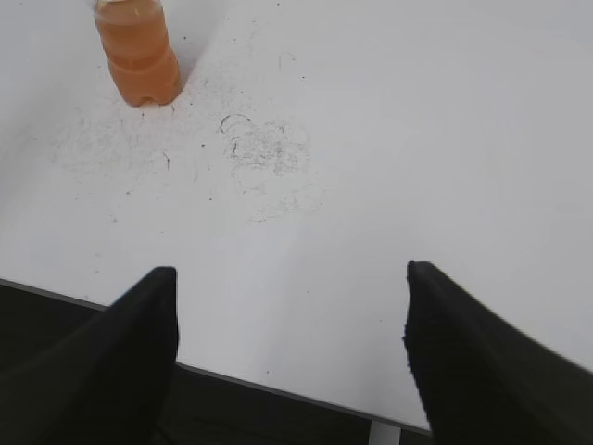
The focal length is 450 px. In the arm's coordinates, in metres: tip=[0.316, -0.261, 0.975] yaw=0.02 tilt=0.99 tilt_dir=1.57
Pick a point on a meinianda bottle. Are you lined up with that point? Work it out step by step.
Meinianda bottle: at (140, 51)
Where the gripper would land, going straight down: (281, 416)
Error right in the picture ≈ -0.117 m
Error up in the picture ≈ 0.268 m
Picture right, in the arm's axes = (cos(yaw), sin(yaw)) = (cos(0.02), sin(0.02)) = (1.000, 0.020)
Picture up, in the arm's axes = (-sin(yaw), cos(yaw)) = (-0.020, 1.000)
Move = error right * picture right + error up * picture up = -0.117 * (1.000, 0.020) + 0.268 * (-0.020, 1.000) = (-0.122, 0.266) m
Target = tip + move = (0.316, -0.261) + (-0.122, 0.266) = (0.194, 0.005) m
Length of the move = sqrt((-0.122)^2 + 0.266^2) = 0.293 m
Lined up (within 0.02 m)? 0.293 >= 0.02, so no
